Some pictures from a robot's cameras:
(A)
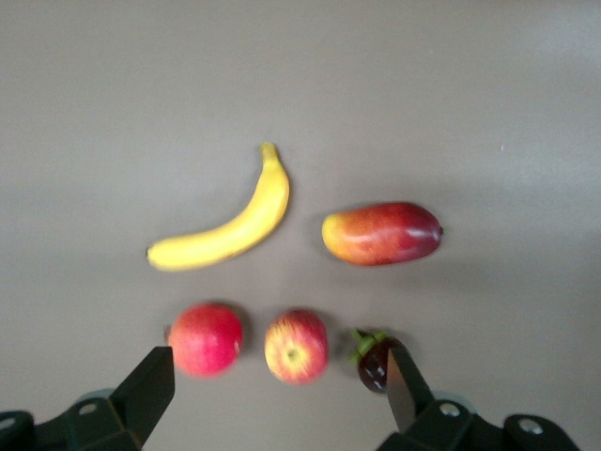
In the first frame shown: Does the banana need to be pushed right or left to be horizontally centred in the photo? right
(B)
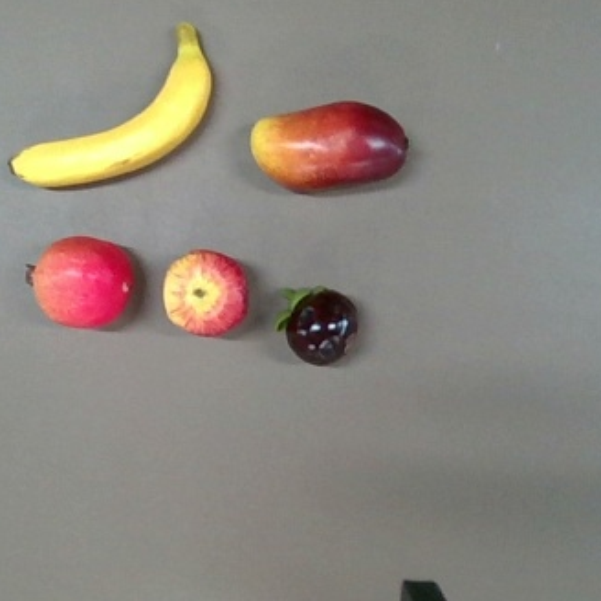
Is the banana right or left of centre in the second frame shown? left
